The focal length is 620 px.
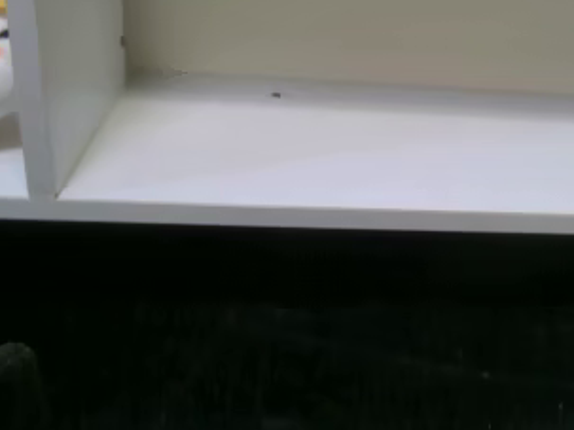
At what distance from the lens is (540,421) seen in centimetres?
32.4

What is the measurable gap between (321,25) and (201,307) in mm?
228

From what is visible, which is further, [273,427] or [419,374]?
[419,374]

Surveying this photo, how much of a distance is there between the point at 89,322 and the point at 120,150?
0.103m

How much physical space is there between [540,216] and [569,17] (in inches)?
8.94

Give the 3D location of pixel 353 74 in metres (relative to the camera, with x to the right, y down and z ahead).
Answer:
(0.054, -0.113, 0.489)

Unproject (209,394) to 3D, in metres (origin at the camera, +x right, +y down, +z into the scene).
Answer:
(-0.039, 0.093, 0.334)

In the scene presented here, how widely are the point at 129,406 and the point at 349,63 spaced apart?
296 mm

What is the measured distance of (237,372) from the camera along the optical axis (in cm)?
34.8

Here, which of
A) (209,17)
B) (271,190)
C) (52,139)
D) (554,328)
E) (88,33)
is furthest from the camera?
(209,17)

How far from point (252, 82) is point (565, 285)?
27.4cm

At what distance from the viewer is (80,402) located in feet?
1.072

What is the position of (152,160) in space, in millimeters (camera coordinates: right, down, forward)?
(-74, -31, 350)

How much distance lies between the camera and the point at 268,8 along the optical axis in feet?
1.506

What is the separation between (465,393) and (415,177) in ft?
0.401

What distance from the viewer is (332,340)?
1.221 ft

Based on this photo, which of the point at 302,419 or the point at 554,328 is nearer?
the point at 302,419

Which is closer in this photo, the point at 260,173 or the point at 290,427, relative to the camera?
the point at 290,427

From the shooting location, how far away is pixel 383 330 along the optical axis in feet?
1.246

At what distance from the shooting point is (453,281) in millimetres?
426

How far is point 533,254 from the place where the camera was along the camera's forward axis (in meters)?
0.458

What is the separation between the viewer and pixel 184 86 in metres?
0.458

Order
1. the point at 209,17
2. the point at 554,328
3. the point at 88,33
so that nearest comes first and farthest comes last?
the point at 88,33, the point at 554,328, the point at 209,17
